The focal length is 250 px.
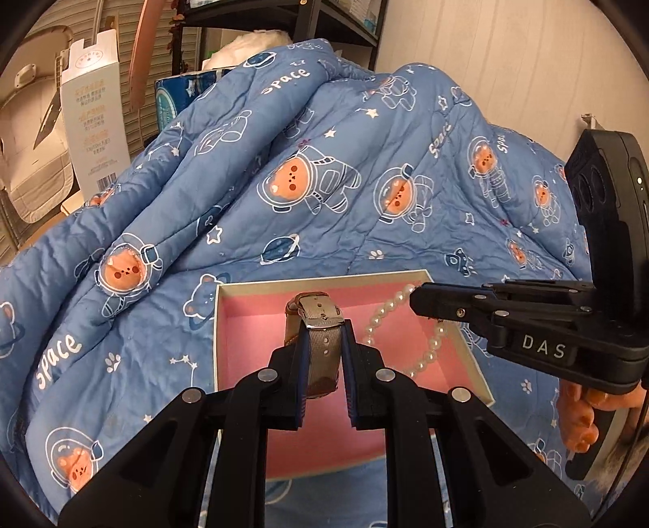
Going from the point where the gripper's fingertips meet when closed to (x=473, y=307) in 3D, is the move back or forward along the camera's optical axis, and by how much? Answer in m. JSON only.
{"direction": "back", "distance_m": 0.018}

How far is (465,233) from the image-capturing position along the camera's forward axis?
0.358m

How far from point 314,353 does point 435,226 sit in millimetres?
301

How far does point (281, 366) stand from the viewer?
0.087 metres

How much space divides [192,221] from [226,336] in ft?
0.384

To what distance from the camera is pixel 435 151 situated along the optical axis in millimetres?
307

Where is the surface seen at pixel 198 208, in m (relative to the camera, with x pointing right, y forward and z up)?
(-0.124, 0.222, 0.053)

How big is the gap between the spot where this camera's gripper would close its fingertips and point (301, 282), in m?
0.081

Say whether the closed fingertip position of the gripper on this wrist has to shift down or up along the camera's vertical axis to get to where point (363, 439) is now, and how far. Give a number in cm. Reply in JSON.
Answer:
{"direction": "down", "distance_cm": 10.5}

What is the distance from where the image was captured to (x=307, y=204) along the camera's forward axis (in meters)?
0.269

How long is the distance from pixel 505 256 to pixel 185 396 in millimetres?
470

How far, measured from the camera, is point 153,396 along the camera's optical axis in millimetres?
144

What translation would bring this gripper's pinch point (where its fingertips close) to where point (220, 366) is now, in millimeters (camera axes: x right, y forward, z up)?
(-73, 24, -39)

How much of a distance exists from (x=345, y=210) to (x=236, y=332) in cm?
18.4

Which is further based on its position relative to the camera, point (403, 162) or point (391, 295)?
point (403, 162)

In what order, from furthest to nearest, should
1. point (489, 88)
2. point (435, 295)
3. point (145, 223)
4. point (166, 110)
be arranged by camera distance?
point (489, 88) > point (166, 110) > point (145, 223) > point (435, 295)

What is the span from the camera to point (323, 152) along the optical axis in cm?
25.2

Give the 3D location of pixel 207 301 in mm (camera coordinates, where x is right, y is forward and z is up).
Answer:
(-113, 222, -38)

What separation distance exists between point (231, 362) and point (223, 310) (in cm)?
4.5

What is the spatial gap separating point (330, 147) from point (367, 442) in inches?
11.17

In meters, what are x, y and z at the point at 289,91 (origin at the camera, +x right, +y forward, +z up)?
(-0.042, 0.256, 0.212)

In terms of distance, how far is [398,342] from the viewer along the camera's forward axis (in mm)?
229

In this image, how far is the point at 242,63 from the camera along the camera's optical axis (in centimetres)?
28.0

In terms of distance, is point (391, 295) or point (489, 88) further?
point (489, 88)

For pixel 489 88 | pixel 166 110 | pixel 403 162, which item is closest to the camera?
pixel 403 162

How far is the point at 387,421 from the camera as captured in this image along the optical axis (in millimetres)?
65

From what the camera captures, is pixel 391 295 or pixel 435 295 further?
pixel 391 295
